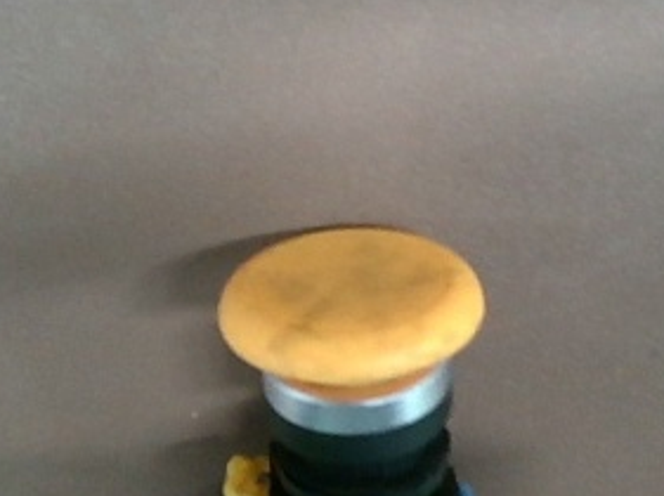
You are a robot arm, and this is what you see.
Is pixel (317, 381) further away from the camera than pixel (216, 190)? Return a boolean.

false

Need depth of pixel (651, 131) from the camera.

14.4 centimetres

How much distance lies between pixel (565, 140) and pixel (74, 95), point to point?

7.5 centimetres

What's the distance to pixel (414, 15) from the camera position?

13.6 centimetres

